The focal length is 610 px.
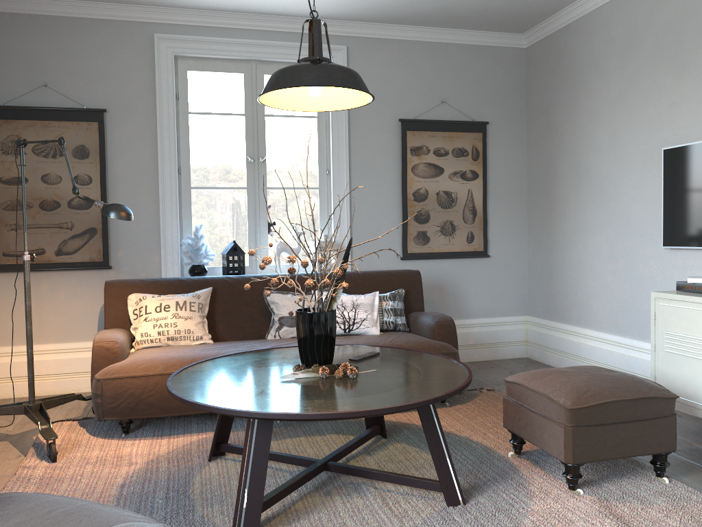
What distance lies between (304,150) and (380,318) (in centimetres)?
155

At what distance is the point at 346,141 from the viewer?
188 inches

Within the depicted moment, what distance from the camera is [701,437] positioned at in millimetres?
3149

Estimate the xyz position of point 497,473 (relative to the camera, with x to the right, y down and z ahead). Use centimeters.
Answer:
(65, 95, 270)

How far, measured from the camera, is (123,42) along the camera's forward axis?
4.37 meters

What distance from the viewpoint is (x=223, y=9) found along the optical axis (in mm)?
4416

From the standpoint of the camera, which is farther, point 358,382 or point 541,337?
point 541,337

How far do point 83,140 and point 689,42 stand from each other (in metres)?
3.94

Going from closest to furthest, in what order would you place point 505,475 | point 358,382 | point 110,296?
point 358,382, point 505,475, point 110,296

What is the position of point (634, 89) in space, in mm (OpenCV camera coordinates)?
(1850, -1108, 3968)

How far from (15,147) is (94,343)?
5.71ft

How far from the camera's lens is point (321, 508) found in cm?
238

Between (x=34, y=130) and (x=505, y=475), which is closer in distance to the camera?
(x=505, y=475)

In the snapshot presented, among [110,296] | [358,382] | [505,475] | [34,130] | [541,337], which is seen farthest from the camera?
[541,337]

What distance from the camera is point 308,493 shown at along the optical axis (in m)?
2.53

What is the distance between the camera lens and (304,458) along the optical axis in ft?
8.90

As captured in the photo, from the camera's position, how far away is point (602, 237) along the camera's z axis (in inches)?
170

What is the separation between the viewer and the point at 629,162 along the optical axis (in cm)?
403

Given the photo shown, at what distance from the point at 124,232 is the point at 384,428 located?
8.04 ft

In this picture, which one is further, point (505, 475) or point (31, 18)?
point (31, 18)

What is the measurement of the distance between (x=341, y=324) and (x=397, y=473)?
4.73 ft

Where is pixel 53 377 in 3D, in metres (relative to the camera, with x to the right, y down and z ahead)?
(-2.10, 0.83, 4.28)

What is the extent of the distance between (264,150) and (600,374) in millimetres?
2993
